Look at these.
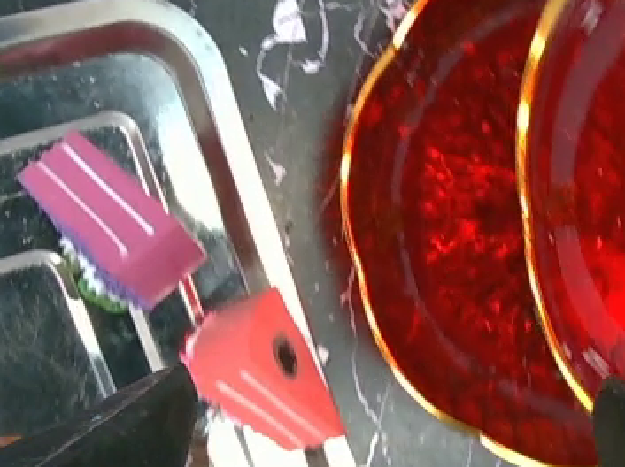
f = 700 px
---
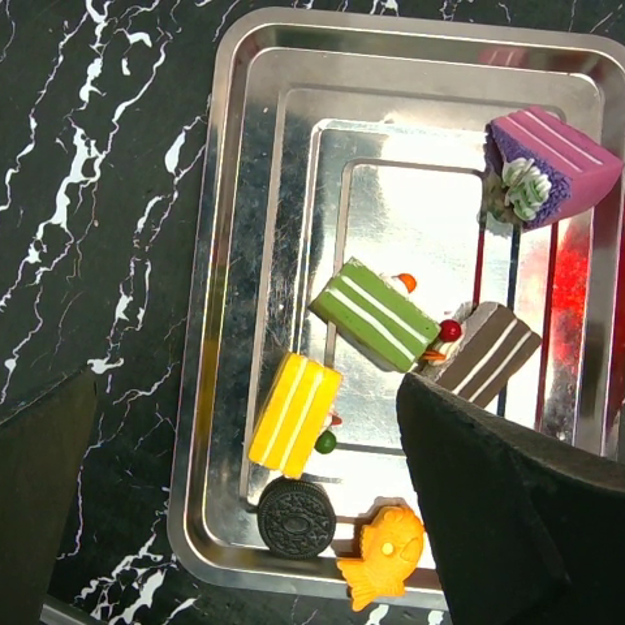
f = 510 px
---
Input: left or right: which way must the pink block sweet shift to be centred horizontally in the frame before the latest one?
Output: Right
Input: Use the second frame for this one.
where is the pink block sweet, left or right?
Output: Right
